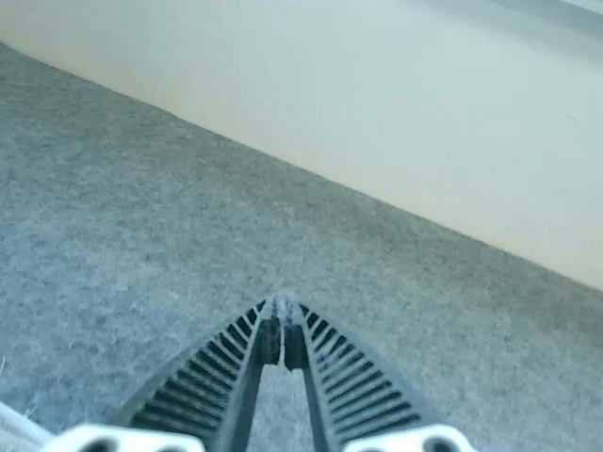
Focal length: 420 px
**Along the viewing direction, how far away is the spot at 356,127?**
0.493 m

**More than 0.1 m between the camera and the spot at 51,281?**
yes

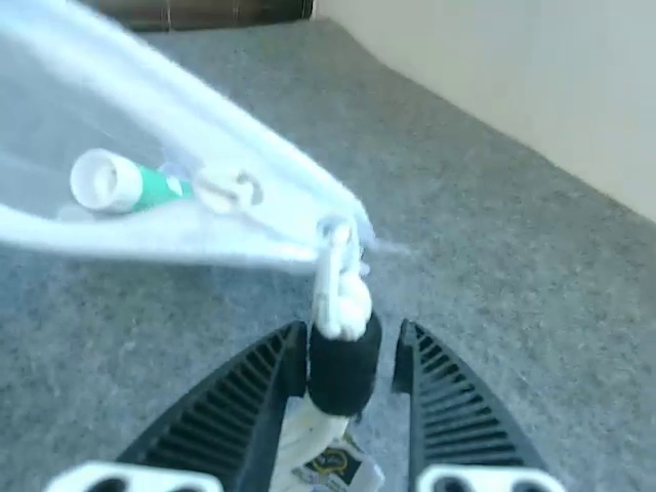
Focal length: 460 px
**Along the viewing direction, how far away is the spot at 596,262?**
0.319 m

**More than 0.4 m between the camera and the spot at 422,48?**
yes

